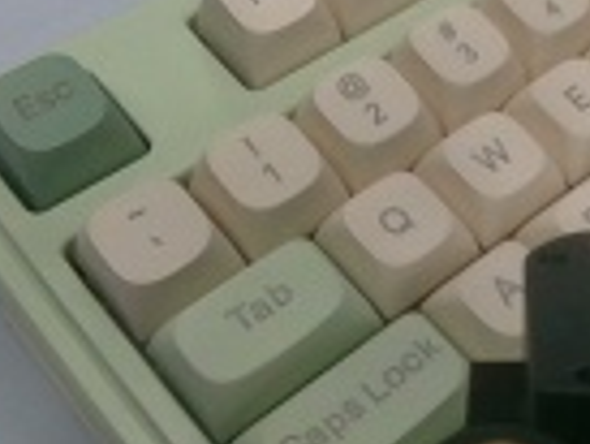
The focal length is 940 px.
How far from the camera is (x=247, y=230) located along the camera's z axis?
139 millimetres

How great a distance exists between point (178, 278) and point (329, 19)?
54 millimetres

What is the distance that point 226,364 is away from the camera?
0.13 m

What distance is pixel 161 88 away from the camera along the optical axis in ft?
0.52

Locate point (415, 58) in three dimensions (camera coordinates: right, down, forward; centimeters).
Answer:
(2.0, -2.6, 15.1)

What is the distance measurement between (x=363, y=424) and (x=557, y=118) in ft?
0.20

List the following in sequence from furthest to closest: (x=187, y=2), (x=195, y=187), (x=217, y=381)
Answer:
(x=187, y=2)
(x=195, y=187)
(x=217, y=381)

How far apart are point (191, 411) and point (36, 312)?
0.03m

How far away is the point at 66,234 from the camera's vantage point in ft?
0.47

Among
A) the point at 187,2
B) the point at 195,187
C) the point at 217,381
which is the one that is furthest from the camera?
the point at 187,2

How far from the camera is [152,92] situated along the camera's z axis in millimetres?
159

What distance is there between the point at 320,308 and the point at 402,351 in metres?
0.01

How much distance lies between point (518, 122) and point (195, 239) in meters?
0.05

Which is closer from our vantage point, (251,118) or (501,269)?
(501,269)

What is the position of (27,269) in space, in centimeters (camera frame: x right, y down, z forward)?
(-3.7, 0.7, 14.3)

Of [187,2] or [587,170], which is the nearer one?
[587,170]

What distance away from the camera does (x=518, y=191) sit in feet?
0.46

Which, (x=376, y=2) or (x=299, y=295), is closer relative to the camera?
(x=299, y=295)

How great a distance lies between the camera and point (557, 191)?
0.14 m

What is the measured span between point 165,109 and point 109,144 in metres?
0.01

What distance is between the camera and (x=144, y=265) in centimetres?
13.3

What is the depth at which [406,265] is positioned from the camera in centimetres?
13.3

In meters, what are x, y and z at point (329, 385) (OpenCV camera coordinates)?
(0.005, 0.022, 0.125)
